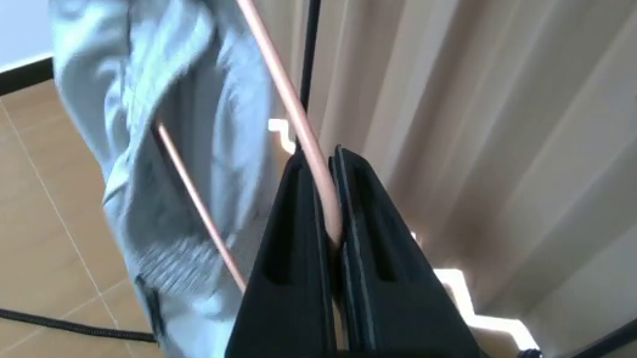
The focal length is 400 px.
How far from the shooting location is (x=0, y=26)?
134.8 cm

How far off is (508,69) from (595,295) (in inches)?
19.93

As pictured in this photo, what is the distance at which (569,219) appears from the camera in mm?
773

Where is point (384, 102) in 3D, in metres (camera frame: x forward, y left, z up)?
(0.911, -0.150, 0.176)

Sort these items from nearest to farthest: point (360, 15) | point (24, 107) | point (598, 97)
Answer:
1. point (598, 97)
2. point (360, 15)
3. point (24, 107)

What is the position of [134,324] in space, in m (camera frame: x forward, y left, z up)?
(0.976, 0.471, -0.373)

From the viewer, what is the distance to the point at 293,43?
100.3 centimetres

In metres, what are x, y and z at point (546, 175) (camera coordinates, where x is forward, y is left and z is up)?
(0.755, -0.425, 0.007)

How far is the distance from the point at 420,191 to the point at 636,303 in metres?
0.470

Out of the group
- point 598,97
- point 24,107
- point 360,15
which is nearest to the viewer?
point 598,97

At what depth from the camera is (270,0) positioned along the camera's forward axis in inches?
38.56

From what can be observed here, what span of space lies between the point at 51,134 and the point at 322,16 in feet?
3.559

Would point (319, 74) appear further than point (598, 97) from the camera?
Yes

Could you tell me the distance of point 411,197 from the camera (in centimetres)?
103.3

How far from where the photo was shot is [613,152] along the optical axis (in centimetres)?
65.6

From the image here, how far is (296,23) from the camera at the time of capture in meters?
0.954

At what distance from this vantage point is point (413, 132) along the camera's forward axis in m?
0.874

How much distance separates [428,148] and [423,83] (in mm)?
175

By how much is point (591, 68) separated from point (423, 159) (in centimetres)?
38.1

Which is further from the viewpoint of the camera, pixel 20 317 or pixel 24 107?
pixel 24 107

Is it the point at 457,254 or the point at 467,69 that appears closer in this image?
the point at 467,69

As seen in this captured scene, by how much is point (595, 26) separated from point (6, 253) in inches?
56.67

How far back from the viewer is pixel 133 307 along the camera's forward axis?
101.0cm
